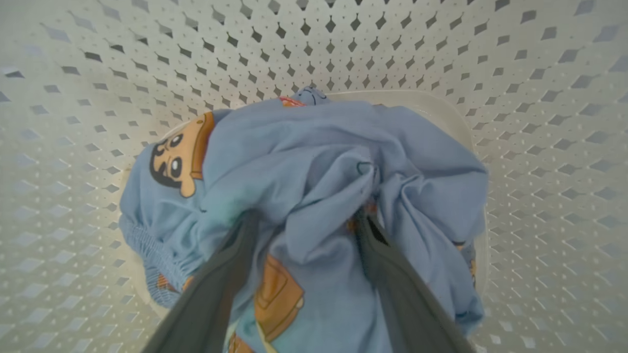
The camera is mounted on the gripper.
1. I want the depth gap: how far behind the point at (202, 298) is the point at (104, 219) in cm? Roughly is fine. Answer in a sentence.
Measured from the camera, the point at (104, 219) sits behind the point at (202, 298) by 7 centimeters.
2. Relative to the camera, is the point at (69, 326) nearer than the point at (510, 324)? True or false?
true
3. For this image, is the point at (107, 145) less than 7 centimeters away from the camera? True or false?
false
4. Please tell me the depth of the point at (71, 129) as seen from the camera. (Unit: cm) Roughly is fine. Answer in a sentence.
Seen from the camera, the point at (71, 129) lies at a depth of 11 centimeters.
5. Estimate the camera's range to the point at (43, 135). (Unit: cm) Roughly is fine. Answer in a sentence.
The distance from the camera to the point at (43, 135) is 10 centimeters.
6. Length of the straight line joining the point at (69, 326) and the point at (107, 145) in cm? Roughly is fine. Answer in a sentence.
The segment joining the point at (69, 326) and the point at (107, 145) has a length of 10 centimeters.
